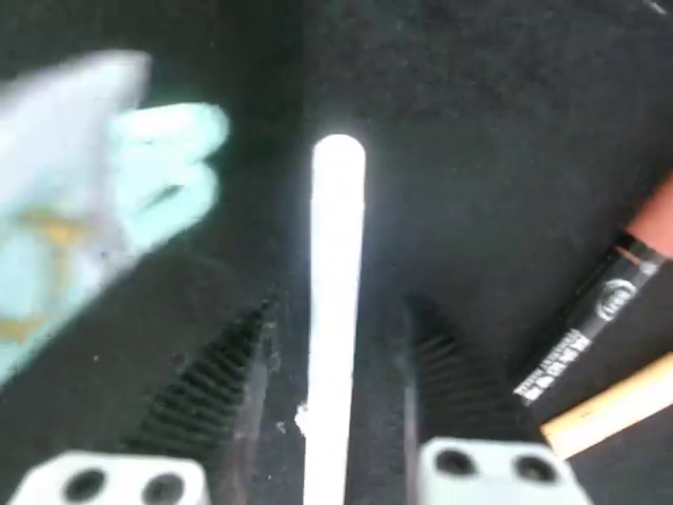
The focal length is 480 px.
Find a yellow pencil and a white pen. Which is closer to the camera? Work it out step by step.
Yellow pencil: at (615, 404), depth ~ 14.1 cm
White pen: at (337, 242), depth ~ 11.4 cm
Compare the depths: 11.4 < 14.1
Closer to the camera: white pen
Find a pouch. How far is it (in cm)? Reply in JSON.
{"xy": [74, 210], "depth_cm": 12.5}
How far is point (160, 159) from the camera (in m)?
0.120
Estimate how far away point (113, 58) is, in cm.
11.1
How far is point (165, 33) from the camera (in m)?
0.110
